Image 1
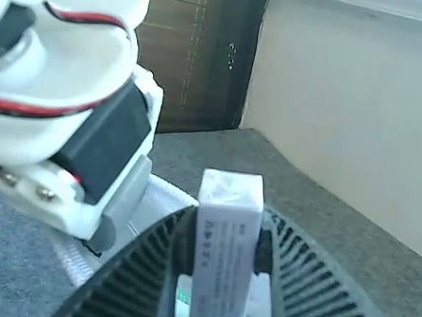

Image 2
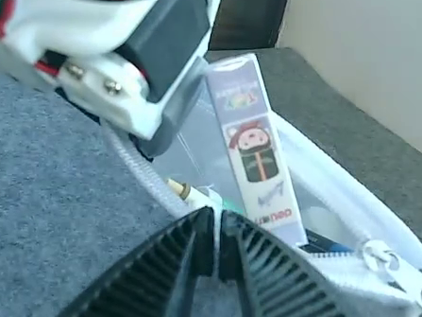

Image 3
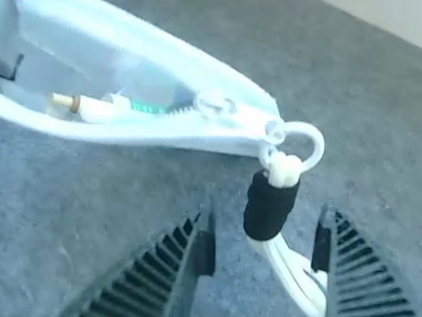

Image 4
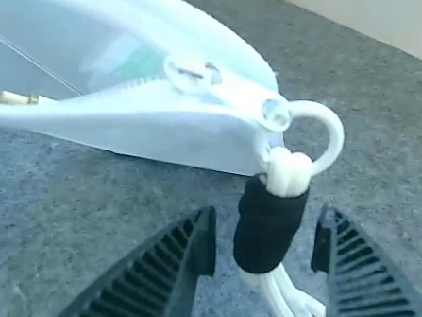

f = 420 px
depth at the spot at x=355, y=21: 0.46 m.
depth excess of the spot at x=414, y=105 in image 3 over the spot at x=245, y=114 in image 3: 0.24 m.
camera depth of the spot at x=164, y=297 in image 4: 0.09 m.
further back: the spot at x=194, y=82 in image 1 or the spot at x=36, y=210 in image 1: The spot at x=194, y=82 in image 1.
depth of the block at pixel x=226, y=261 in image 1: 0.12 m.
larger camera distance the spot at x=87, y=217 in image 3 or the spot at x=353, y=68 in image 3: The spot at x=353, y=68 in image 3.
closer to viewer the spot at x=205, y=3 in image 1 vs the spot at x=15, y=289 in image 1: The spot at x=15, y=289 in image 1.
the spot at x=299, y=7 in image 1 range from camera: 0.61 m.
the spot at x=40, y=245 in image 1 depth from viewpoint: 0.39 m.
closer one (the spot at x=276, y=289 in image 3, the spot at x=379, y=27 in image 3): The spot at x=276, y=289 in image 3.
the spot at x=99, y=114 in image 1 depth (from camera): 0.12 m.
